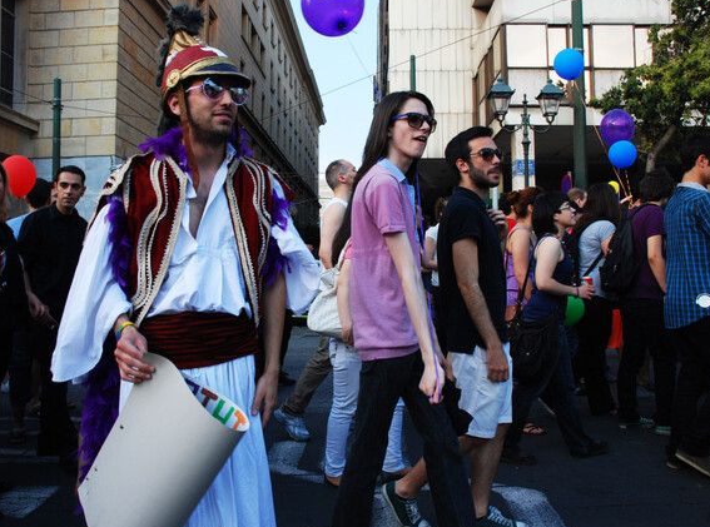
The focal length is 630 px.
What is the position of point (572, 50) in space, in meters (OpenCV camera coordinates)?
(3.39, -3.31, 9.87)

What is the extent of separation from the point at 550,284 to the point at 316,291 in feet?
8.48

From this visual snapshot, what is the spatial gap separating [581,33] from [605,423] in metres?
6.90

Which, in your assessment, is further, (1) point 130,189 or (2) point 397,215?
(2) point 397,215

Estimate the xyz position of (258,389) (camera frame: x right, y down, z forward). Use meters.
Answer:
(-0.32, 0.41, 2.07)

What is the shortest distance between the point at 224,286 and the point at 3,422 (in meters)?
4.78

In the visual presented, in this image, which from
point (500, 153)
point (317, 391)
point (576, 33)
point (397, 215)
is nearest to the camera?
point (397, 215)

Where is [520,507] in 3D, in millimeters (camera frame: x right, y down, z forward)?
(928, 1371, 3556)

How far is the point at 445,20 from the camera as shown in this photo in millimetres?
23410

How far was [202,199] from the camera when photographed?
2.03 meters

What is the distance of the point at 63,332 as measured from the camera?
1808 mm

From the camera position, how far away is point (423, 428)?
2545 millimetres

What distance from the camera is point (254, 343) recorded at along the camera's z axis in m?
2.09

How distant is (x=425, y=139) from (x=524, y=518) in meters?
2.11

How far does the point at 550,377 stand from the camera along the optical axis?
4242 millimetres

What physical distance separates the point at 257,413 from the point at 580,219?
4732 millimetres

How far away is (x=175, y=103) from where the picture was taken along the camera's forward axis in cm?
207

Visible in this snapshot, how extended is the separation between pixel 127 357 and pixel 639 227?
4534 mm

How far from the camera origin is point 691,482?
12.9 feet

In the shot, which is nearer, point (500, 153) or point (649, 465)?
point (500, 153)

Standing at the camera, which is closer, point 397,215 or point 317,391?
point 397,215

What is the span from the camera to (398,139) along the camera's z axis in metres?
2.73

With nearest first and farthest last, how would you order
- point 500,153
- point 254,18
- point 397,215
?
point 397,215, point 500,153, point 254,18
